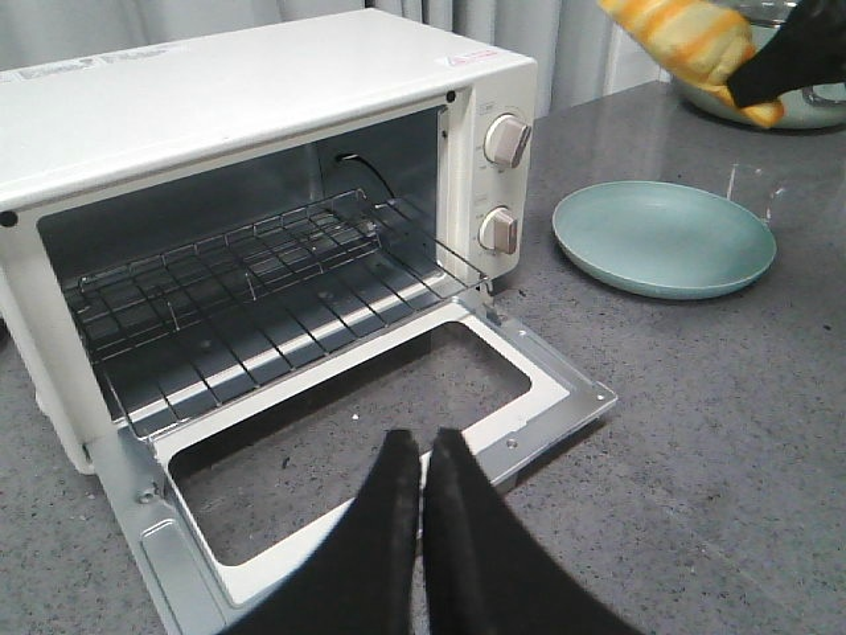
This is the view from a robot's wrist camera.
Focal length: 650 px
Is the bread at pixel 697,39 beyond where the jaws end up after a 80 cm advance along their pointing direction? no
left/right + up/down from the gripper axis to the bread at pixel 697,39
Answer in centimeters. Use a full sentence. The alignment correction needed for the bread at pixel 697,39 in gripper coordinates is 18.3 cm right and 7.6 cm up.
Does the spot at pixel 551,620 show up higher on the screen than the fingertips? No.
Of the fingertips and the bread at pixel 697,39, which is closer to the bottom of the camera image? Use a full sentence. The fingertips are nearer the bottom of the camera image than the bread at pixel 697,39.
